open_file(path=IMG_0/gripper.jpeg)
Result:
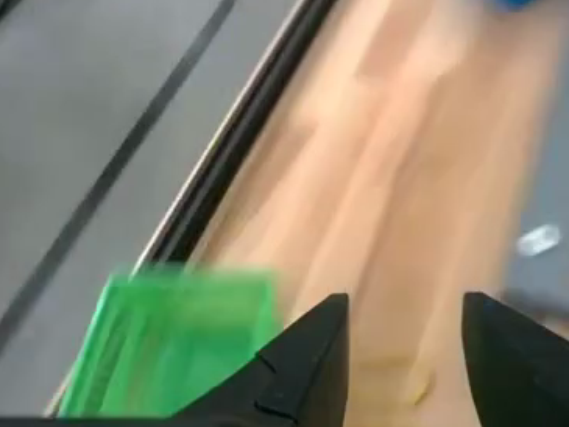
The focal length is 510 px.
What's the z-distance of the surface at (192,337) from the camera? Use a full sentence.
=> Relative to the camera, the surface at (192,337) sits at a depth of 0.352 m.
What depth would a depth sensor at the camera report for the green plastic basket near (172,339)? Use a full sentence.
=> Looking through the camera, the green plastic basket near (172,339) is about 0.354 m away.
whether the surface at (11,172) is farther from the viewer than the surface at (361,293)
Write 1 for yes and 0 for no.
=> 1
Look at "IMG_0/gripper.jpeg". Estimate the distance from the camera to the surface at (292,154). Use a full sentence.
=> Measured from the camera, the surface at (292,154) is 0.407 m away.
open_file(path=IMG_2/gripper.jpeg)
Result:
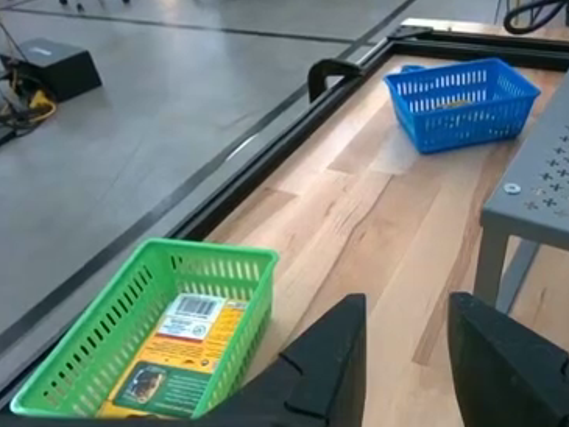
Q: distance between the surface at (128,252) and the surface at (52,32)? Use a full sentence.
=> The surface at (52,32) lies at a distance from the surface at (128,252) of about 2.930 m.
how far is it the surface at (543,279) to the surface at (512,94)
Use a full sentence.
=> The real-world distance between the surface at (543,279) and the surface at (512,94) is approximately 0.289 m.
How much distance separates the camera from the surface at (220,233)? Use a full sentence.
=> The distance between the lens and the surface at (220,233) is 0.503 m.
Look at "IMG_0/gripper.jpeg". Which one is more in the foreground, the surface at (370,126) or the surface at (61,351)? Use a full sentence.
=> Weighing the surface at (370,126) against the surface at (61,351) for camera distance, the nearer is the surface at (370,126).
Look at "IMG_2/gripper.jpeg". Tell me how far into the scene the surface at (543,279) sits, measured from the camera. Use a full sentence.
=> Judging by eye, the surface at (543,279) is 0.383 m from the camera.
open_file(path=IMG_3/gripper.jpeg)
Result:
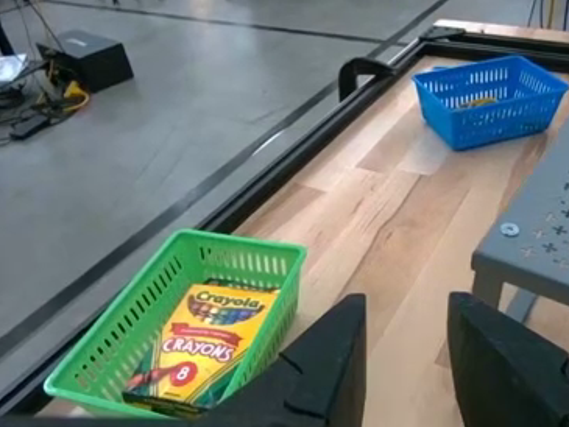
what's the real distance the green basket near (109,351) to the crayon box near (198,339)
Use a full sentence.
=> Going straight from the green basket near (109,351) to the crayon box near (198,339) covers 0.056 m.
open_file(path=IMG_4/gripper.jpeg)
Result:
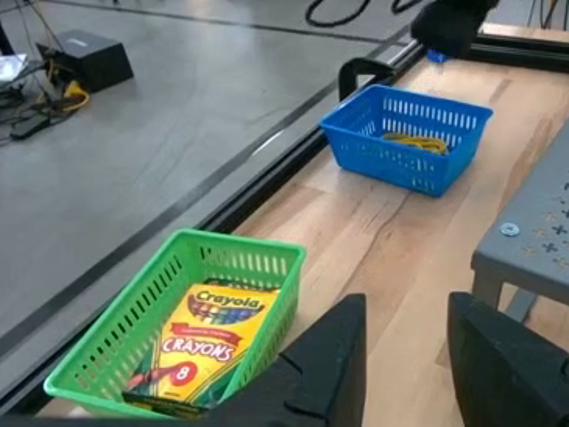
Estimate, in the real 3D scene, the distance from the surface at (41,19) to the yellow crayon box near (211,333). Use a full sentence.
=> The Euclidean distance from the surface at (41,19) to the yellow crayon box near (211,333) measures 4.154 m.
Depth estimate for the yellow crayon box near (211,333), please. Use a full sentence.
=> The camera's distance to the yellow crayon box near (211,333) comes out to 0.358 m.
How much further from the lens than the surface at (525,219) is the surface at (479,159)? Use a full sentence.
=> Relative to the surface at (525,219), the surface at (479,159) is further back by 0.289 m.
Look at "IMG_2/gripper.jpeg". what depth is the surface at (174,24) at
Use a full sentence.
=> The surface at (174,24) lies at roughly 3.973 m from the camera.
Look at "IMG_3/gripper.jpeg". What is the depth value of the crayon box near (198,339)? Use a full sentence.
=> The crayon box near (198,339) sits 0.356 m from the camera.
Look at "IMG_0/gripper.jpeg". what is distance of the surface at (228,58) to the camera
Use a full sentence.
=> The depth of the surface at (228,58) is 1.885 m.
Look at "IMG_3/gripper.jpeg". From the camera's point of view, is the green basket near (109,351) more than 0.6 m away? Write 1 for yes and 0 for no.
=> 0
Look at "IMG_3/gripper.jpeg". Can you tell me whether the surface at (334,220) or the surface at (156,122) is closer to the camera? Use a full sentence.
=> When the surface at (334,220) and the surface at (156,122) are compared by distance to the camera, the closer is the surface at (334,220).
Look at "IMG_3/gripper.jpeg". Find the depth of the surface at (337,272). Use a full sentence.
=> The camera is separated from the surface at (337,272) by 0.433 m.
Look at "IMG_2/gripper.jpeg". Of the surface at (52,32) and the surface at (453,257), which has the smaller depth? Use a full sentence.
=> Of the surface at (52,32) and the surface at (453,257), the one in front from the camera's view is the surface at (453,257).
